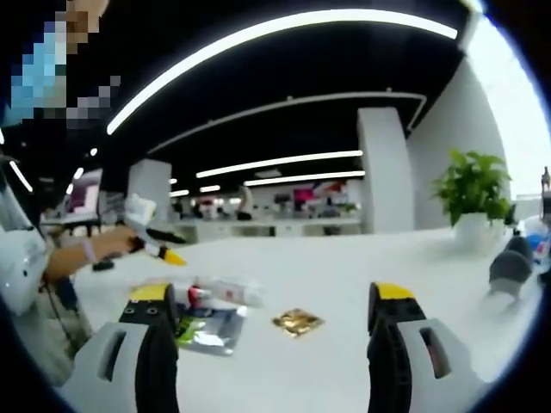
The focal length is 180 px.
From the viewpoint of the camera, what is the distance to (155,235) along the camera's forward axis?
37.6 centimetres

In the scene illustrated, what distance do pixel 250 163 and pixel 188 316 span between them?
487.1 cm

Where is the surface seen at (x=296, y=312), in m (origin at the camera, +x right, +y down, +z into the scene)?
(0.039, 0.181, 0.271)

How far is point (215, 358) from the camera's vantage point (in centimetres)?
15.5

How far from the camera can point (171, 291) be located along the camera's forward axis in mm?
96

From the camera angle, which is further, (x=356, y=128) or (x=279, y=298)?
(x=356, y=128)

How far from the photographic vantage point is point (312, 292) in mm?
350

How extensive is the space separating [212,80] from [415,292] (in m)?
3.10

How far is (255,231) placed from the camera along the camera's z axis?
3.47 metres

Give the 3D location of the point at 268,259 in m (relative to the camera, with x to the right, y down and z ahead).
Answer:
(-0.019, 0.195, 0.654)

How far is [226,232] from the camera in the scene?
306.8 centimetres

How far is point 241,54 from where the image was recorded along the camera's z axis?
174.3 centimetres

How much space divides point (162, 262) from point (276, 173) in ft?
15.55

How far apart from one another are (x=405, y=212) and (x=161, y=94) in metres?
4.45

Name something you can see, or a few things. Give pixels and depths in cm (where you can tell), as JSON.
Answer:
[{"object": "potted plant", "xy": [473, 194]}, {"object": "tubes", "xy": [225, 292], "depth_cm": 32.7}]

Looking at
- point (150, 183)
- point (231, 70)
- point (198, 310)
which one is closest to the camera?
point (198, 310)

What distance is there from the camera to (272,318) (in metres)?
0.26

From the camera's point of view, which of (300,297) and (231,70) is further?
(231,70)
